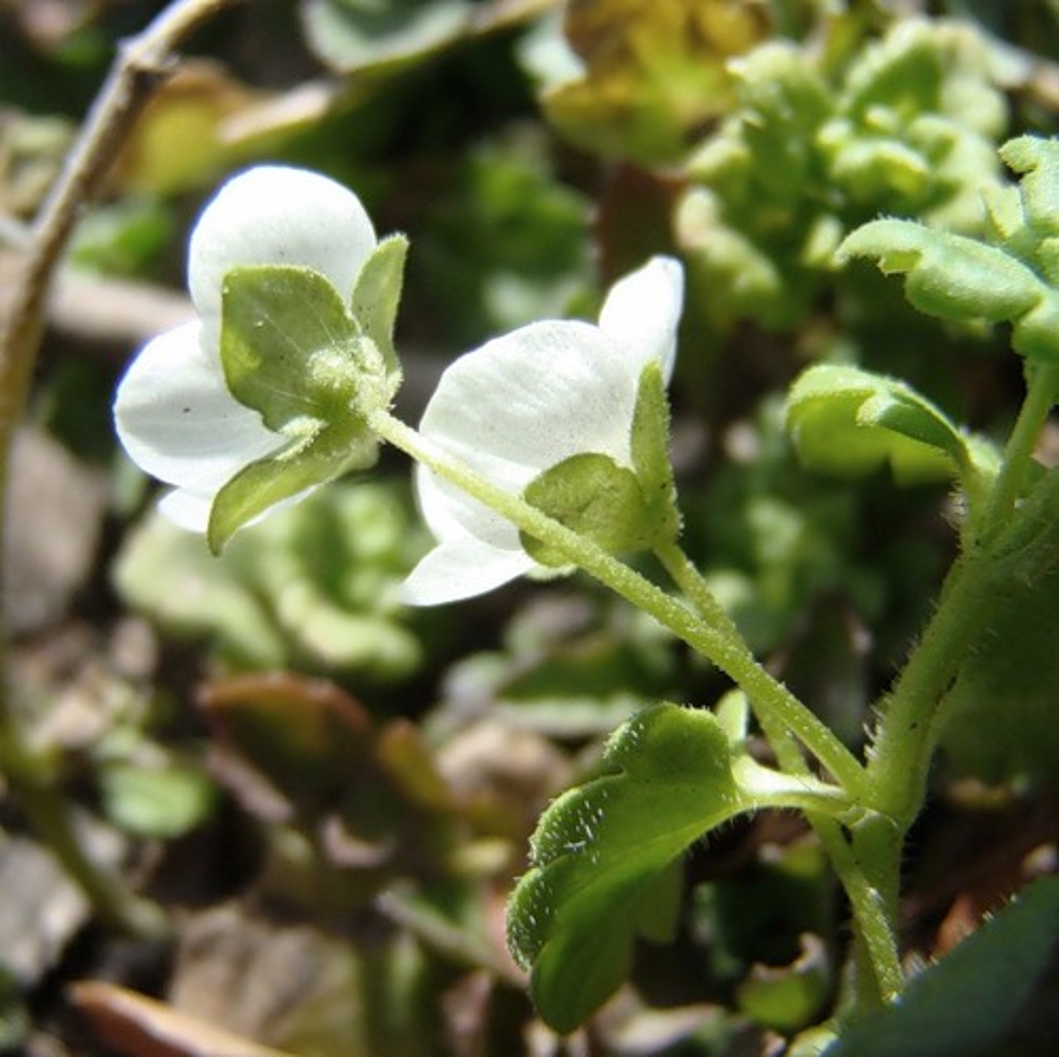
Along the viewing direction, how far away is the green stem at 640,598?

5.6cm

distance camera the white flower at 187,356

5.9cm

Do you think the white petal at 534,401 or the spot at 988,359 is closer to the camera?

the white petal at 534,401

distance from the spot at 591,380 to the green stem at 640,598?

0.5cm

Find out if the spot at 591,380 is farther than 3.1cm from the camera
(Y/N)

Y

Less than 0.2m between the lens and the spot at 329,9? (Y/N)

Y

